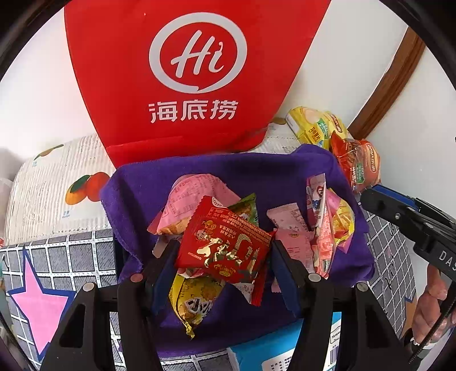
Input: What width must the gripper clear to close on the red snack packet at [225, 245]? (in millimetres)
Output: roughly 55 mm
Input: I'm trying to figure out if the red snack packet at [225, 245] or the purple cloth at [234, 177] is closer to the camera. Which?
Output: Going with the red snack packet.
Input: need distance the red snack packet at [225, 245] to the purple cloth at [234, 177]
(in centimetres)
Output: Roughly 14.2 cm.
